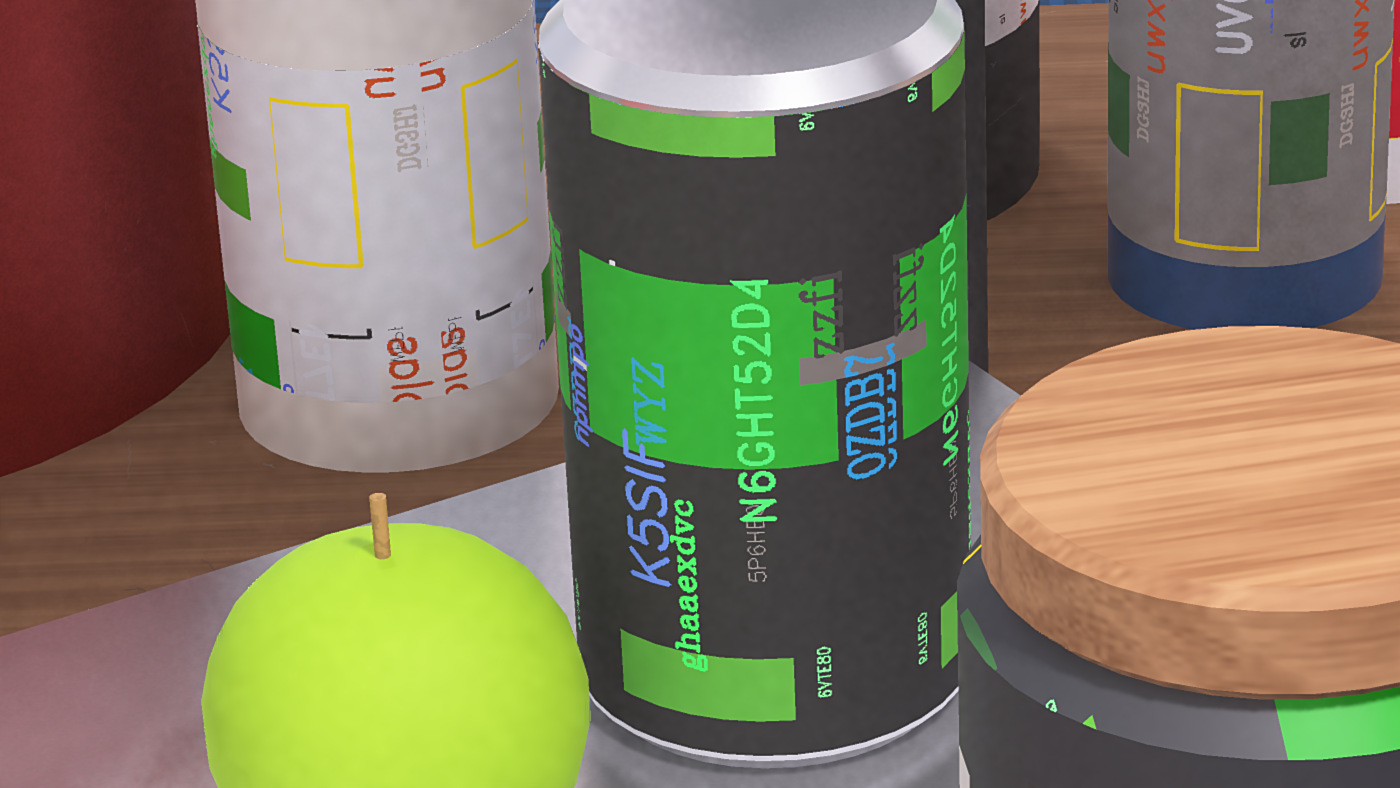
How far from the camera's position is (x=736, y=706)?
653 mm

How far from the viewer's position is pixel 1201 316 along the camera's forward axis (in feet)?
2.663

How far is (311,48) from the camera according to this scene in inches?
28.96

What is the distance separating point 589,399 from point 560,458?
13.5 centimetres

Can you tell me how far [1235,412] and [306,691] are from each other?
0.166 m

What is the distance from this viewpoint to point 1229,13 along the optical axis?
78.0 centimetres

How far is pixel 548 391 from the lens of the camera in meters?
0.792

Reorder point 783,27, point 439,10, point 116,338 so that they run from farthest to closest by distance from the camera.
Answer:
point 116,338
point 439,10
point 783,27

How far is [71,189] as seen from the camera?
0.767 metres

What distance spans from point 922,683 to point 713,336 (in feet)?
0.251

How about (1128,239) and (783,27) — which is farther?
(1128,239)

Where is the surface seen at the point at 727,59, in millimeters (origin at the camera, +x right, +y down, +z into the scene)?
(4, -50, 612)

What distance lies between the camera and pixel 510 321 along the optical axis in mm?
773

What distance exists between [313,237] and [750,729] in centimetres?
15.2

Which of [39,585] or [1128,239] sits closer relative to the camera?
[39,585]

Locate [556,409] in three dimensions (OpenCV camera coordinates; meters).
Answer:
(-0.028, 0.003, 0.795)

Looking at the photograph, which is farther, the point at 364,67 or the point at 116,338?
the point at 116,338

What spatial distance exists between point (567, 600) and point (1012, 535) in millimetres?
239

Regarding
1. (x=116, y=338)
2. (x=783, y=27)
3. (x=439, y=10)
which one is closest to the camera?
(x=783, y=27)

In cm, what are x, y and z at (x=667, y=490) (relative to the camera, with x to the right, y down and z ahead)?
(-0.5, 1.5, 63.8)

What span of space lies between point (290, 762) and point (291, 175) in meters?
0.173

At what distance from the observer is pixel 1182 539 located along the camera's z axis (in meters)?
0.475

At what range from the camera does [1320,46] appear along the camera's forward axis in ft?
2.572
